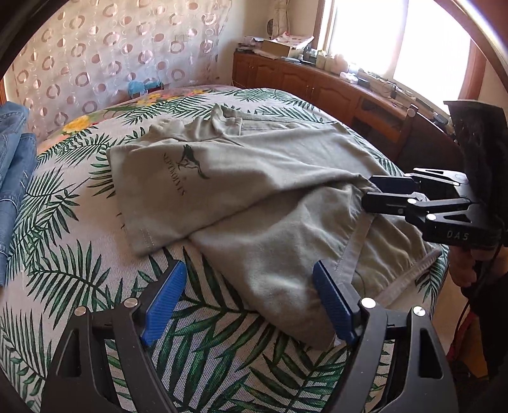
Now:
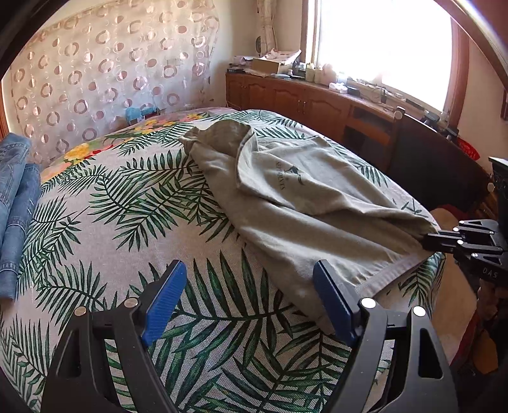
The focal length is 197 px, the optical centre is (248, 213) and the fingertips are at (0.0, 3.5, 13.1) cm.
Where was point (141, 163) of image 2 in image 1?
[150, 132]
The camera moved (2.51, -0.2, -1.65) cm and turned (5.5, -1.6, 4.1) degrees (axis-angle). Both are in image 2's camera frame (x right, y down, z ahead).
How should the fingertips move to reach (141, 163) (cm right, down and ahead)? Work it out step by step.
Same point in image 1: (150, 132)
Lens distortion: large, but it mostly cancels out here
Corrected for the turn = (150, 132) rotated by (-5.5, 1.6, -4.1) degrees = (155, 161)
Parallax in x = 155 - 141 = 14 px
Pixels from centre = 155 - 248 = -93 px
Depth = (focal length × move right - pixels from centre × move ahead) / parallax = (197 × 2.51 - (-93) × (-1.65)) / 14 = (494.47 - 153.45) / 14 = 341.02 / 14 = 24.4 cm
Right of the camera ≈ -15.2 cm
Down from the camera ≈ -7.0 cm
Offset = (right, down, depth) - fingertips = (-15.2, -7.0, 24.4) - (0.0, 3.5, 13.1) = (-15.2, -10.5, 11.3) cm
Would closing now pinch that exact spot? no
